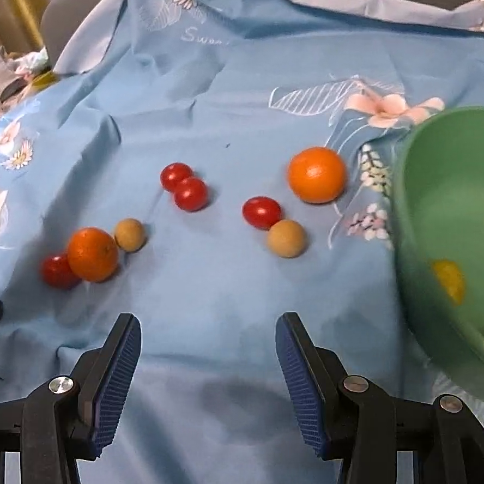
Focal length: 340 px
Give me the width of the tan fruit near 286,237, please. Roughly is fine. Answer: About 28 mm
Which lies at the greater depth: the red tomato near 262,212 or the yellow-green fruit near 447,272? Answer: The red tomato
